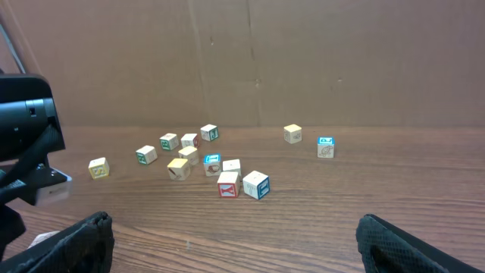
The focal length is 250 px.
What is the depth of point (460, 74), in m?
0.482
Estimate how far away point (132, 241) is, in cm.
34.3
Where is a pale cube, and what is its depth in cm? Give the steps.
Position in the image: (256, 179)
Endpoints: (256, 171), (256, 199)
Apparent span = 199 - 171 = 28 px
Physical span: about 4.5 cm
Depth = focal length * physical span / apparent span = 250 * 4.5 / 28 = 40.2 cm
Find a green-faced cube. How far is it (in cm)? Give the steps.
Position in the image: (147, 155)
Endpoints: (138, 160), (155, 150)
Apparent span = sqrt((155 - 138)^2 + (160 - 150)^2) = 20 px
Physical span: about 4.3 cm
Depth = focal length * physical span / apparent span = 250 * 4.3 / 20 = 53.8 cm
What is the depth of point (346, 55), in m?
0.523
